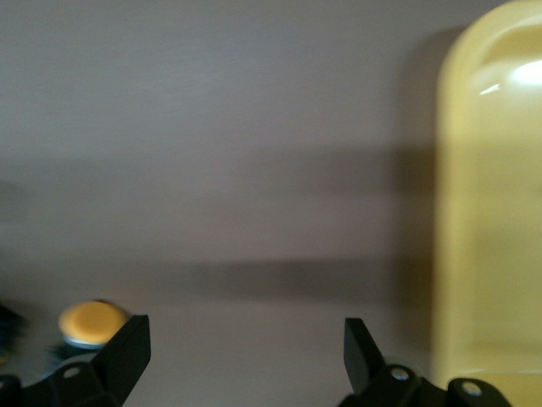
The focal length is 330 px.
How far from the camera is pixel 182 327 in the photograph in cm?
26.2

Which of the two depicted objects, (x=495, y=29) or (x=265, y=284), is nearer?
(x=495, y=29)

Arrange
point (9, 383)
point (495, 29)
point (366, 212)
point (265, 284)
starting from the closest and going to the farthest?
point (9, 383)
point (495, 29)
point (366, 212)
point (265, 284)

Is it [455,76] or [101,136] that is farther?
[101,136]

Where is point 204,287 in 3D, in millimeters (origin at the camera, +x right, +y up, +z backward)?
(-51, -64, -251)

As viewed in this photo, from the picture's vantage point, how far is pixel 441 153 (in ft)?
0.693

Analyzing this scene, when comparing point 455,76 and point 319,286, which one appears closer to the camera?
point 455,76

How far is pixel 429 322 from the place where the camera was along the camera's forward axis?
0.784 ft

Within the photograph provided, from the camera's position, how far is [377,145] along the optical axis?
21.4 cm

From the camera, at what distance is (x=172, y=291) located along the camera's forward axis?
0.255m

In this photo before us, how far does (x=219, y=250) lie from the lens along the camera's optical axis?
0.243 m

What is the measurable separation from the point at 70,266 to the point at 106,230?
46 mm

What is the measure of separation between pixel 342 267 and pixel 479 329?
0.109 meters

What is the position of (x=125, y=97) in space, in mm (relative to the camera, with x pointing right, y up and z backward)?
(-99, 72, -224)

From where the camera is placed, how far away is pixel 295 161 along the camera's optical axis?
0.731 ft

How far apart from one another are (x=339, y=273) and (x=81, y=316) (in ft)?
0.625

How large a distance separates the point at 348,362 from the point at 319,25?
7.38 inches

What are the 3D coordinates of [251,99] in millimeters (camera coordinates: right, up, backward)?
(-13, 68, -217)

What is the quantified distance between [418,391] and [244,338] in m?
0.180

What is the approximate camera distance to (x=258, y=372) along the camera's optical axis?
0.264m

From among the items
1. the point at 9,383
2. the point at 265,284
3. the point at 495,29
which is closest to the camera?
the point at 9,383

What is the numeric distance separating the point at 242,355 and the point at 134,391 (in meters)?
0.105

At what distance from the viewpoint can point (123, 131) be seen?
22.9cm
